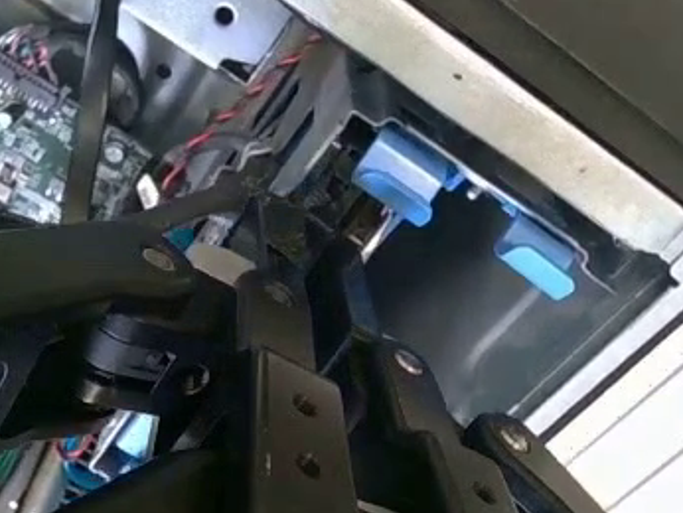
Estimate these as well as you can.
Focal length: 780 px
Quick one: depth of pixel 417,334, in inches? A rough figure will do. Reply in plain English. Pixel 417,334 is at a depth of 9 in.
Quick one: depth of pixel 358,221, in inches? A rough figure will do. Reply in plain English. Pixel 358,221 is at a depth of 6 in.
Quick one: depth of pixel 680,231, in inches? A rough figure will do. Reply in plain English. Pixel 680,231 is at a depth of 6 in.
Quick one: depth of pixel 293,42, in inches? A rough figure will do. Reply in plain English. Pixel 293,42 is at a depth of 8 in.
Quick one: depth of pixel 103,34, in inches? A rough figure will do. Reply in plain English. Pixel 103,34 is at a depth of 8 in.
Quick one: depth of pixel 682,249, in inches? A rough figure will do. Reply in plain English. Pixel 682,249 is at a depth of 6 in.
